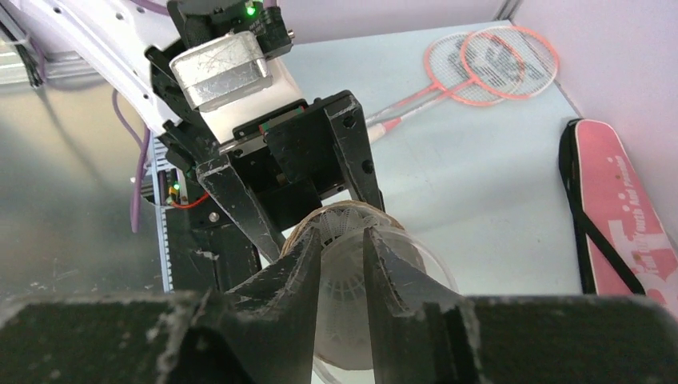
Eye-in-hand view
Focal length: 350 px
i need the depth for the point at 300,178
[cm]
23.9 cm or so.
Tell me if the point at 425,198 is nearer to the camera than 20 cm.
No
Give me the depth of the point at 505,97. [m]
About 0.715 m from the camera.
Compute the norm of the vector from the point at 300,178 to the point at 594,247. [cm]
Somewhere around 57.6 cm.
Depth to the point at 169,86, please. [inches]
12.1 in from the camera.
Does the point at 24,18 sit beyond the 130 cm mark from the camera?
No
